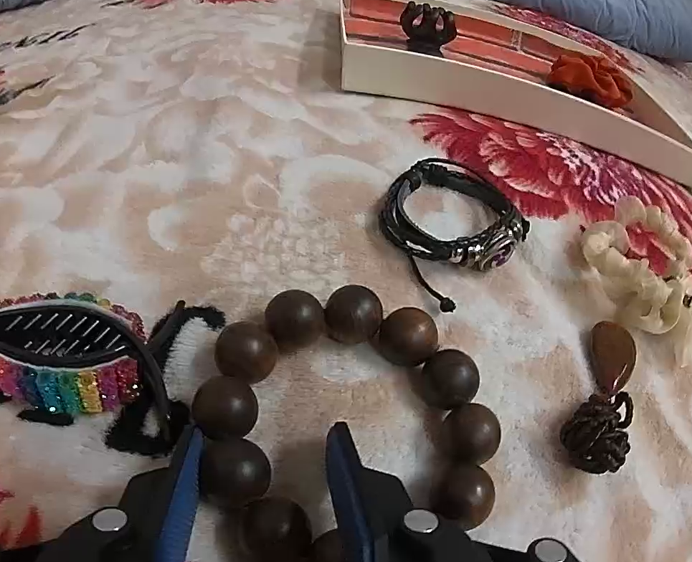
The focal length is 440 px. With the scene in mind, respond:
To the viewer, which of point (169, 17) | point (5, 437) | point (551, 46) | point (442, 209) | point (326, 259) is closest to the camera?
point (5, 437)

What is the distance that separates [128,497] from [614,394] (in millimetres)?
166

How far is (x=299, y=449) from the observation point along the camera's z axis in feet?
0.401

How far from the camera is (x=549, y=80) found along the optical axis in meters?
0.369

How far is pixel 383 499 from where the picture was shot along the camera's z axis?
0.271 feet

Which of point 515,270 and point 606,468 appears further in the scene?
point 515,270

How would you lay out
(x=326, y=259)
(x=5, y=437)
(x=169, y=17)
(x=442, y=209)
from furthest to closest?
(x=169, y=17) → (x=442, y=209) → (x=326, y=259) → (x=5, y=437)

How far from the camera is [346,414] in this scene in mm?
131

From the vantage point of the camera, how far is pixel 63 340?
0.114m

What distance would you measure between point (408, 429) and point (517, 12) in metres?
0.822

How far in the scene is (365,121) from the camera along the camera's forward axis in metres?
0.253

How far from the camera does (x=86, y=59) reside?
1.031ft

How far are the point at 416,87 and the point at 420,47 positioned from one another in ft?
0.354

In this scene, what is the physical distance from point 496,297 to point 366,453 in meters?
0.088

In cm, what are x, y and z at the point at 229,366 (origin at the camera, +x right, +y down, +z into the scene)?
(-3.4, 2.5, 12.6)

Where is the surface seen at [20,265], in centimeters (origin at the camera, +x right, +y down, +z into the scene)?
(-13.5, -1.0, 15.1)

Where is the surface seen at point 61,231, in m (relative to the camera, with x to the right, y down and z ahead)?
(-0.123, -0.025, 0.166)

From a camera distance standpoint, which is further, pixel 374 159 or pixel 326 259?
pixel 374 159

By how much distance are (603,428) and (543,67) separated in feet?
1.419

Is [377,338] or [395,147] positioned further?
[395,147]

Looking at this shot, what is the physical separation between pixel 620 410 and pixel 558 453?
3.6 centimetres

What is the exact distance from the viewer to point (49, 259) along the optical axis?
155mm

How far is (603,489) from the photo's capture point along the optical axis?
0.401ft
